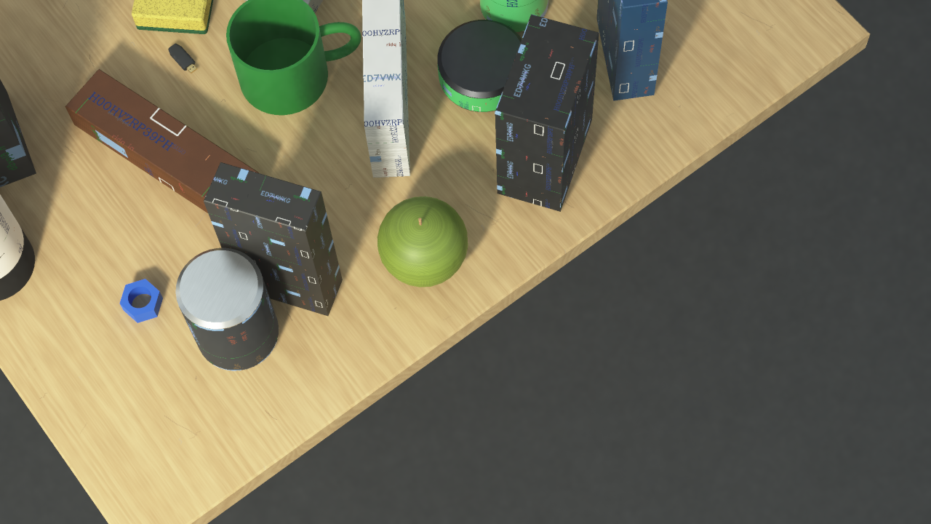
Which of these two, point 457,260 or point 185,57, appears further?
point 185,57

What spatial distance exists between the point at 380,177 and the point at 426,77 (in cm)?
11.4

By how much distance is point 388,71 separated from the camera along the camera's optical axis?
153.9 centimetres

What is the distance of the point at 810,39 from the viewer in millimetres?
1657

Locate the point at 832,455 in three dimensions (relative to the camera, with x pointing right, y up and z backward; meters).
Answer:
(0.452, -0.238, -2.130)

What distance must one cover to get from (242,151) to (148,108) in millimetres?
95

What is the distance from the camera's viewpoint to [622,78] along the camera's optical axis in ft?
5.247

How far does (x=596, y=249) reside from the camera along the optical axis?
2250 millimetres

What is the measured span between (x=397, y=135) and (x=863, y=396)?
0.881 m

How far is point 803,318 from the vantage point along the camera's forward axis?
2203 mm

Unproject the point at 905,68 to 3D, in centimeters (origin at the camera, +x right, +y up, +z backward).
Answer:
(59.6, 26.3, -234.5)

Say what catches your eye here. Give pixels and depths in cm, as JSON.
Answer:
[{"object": "plug", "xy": [182, 58], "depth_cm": 166.1}, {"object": "box", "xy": [545, 112], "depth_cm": 145.3}]

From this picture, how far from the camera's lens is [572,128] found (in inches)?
58.75

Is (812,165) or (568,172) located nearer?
(568,172)

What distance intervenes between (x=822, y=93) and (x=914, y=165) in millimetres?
157

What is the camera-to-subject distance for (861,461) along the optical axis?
2125 mm

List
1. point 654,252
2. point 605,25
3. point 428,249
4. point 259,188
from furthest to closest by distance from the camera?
point 654,252 > point 605,25 > point 428,249 > point 259,188

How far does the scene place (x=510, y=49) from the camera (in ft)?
5.321
